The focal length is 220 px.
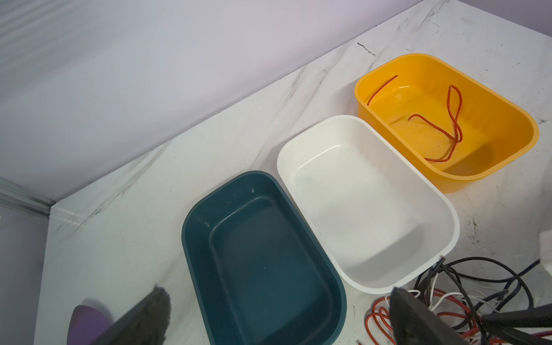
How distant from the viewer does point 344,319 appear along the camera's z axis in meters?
0.233

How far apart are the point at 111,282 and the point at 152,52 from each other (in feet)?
1.328

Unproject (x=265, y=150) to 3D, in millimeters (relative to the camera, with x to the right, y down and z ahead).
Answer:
(-21, -42, 457)

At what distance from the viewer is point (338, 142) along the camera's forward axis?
40.8 centimetres

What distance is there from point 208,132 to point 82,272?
0.347 meters

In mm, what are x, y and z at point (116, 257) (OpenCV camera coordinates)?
(-295, 148, 415)

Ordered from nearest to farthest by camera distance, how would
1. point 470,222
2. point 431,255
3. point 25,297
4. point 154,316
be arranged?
point 154,316 → point 431,255 → point 470,222 → point 25,297

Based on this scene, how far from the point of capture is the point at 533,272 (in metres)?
0.264

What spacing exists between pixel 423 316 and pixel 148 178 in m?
0.537

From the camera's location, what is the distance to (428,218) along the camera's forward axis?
0.303 metres

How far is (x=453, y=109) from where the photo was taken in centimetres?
39.0

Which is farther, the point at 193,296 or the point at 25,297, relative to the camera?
the point at 25,297

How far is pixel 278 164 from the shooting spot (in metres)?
0.351

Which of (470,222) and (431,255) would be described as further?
(470,222)

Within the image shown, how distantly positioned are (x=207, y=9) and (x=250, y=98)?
0.601ft

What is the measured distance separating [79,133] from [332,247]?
0.557 metres

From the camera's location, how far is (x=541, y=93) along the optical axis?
0.379 m

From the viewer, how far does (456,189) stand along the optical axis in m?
0.311

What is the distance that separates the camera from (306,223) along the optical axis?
29.8cm

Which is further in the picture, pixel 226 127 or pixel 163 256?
pixel 226 127

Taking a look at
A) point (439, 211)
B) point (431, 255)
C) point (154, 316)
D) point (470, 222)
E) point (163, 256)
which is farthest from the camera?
point (163, 256)

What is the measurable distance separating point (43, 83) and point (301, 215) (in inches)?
19.69

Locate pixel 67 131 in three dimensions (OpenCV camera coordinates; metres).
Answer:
(-0.433, -0.079, 0.469)
